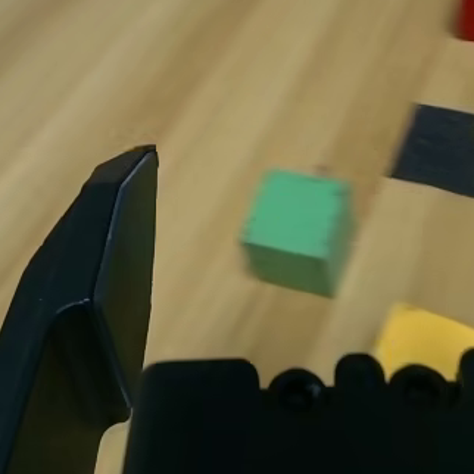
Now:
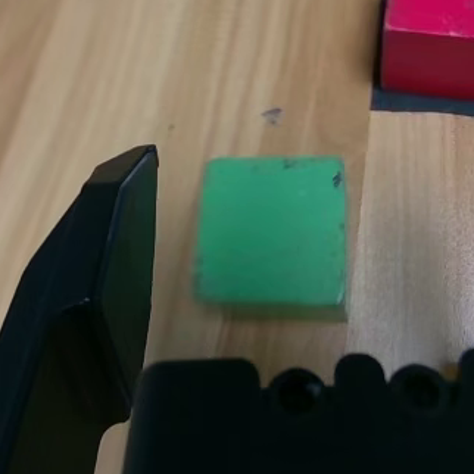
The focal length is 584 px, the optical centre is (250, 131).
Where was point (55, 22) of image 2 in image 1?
[201, 94]
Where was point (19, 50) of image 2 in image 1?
[175, 106]
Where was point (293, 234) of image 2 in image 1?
[310, 221]
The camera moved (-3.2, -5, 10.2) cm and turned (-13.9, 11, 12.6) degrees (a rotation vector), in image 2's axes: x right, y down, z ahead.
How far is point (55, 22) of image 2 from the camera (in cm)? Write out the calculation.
Match in image 1: (201, 94)
Lens distortion: small
Corrected for the turn = (201, 94) rotated by (13.9, -11, -12.6) degrees = (56, -31)
Shift in y = -31 - 22 = -53 px
Pixels from centre = -31 - 131 = -162 px
Depth = (focal length * move down - pixels from centre * move ahead) / shift = (584 * (-5) - (-162) * 10.2) / (-53) = (-2920 - (-1652.4)) / (-53) = -1267.6 / (-53) = 23.9 cm
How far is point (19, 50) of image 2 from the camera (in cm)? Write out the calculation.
Match in image 1: (175, 106)
Lens distortion: small
Corrected for the turn = (175, 106) rotated by (13.9, -11, -12.6) degrees = (31, -12)
Shift in y = -12 - 50 = -62 px
Pixels from centre = -12 - 131 = -143 px
Depth = (focal length * move down - pixels from centre * move ahead) / shift = (584 * (-5) - (-143) * 10.2) / (-62) = (-2920 - (-1458.6)) / (-62) = -1461.4 / (-62) = 23.6 cm
